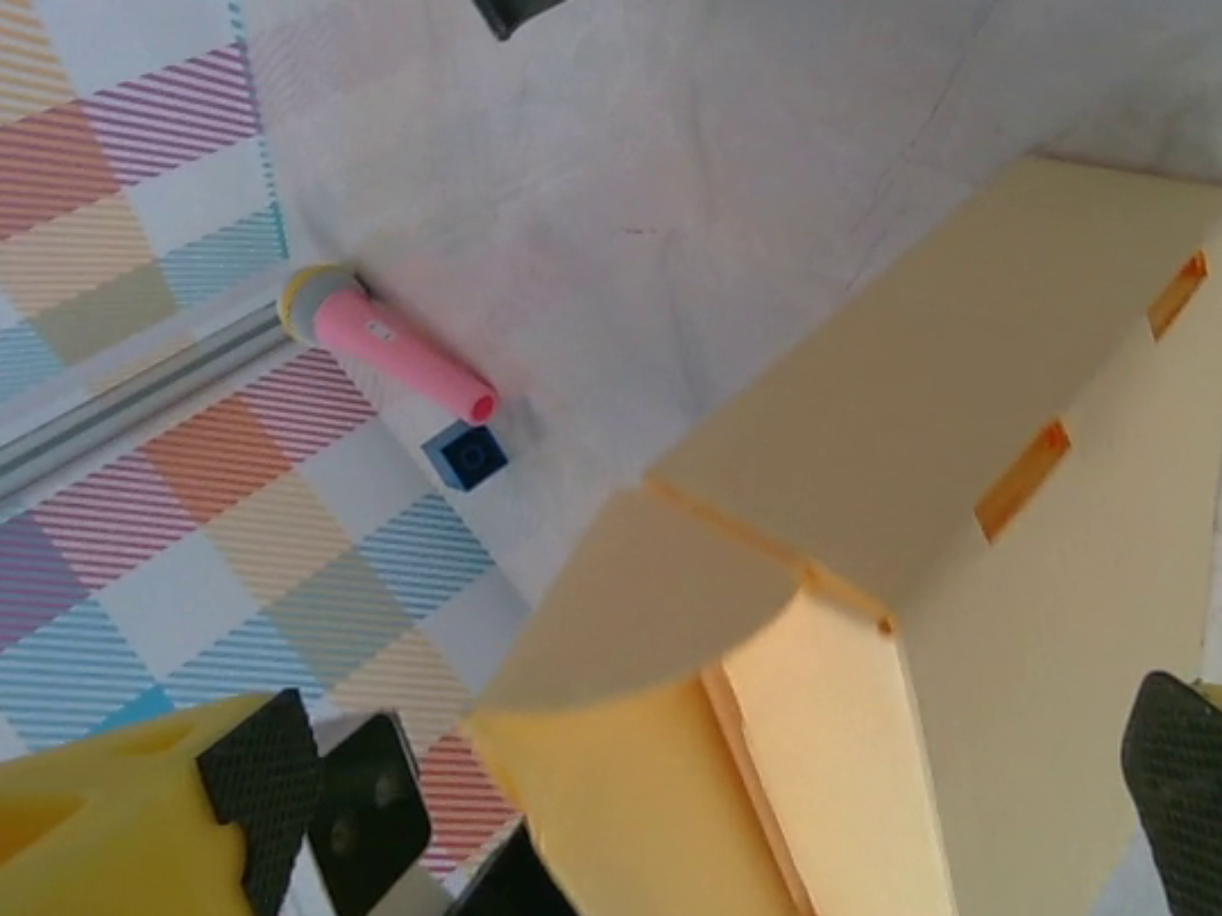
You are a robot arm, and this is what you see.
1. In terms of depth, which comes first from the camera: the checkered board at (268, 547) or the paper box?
The paper box
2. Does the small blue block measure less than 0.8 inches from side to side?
No
